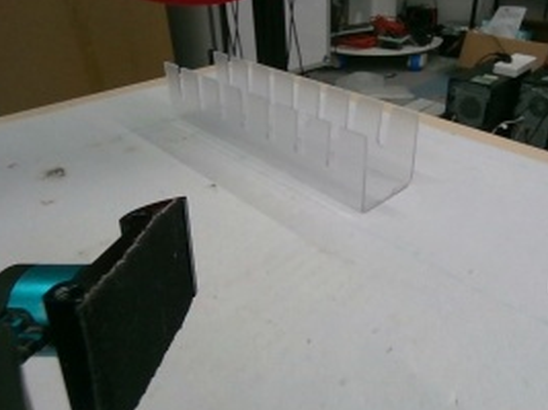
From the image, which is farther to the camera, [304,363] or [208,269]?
[208,269]

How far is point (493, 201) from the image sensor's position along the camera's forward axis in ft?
1.145

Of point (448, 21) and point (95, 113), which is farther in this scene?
point (448, 21)

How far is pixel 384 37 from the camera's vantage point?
9.803 feet

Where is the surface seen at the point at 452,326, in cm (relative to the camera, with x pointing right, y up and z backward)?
(10.2, -7.0, -24.5)

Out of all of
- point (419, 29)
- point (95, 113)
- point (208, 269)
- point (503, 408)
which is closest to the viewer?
point (503, 408)

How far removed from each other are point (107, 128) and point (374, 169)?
0.314 meters

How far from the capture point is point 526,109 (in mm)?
1545

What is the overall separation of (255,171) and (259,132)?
1.44 inches

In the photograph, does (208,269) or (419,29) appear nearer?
(208,269)

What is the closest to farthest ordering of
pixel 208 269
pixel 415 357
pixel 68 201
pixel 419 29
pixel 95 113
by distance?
pixel 415 357, pixel 208 269, pixel 68 201, pixel 95 113, pixel 419 29

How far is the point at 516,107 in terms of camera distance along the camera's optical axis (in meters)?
1.571

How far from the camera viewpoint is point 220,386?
0.230 meters

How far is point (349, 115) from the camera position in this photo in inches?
15.89

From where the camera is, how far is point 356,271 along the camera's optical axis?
0.293 meters

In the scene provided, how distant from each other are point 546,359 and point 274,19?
4.508 ft

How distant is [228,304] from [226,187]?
14.4cm

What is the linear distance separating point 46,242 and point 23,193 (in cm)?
9.2

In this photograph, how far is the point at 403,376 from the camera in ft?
0.732

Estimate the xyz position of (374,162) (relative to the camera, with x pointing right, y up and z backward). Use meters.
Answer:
(0.092, 0.038, -0.396)

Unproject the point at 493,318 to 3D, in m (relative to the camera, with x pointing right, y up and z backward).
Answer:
(0.128, -0.067, -0.247)

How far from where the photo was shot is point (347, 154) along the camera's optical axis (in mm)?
334

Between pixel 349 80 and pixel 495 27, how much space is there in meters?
0.914
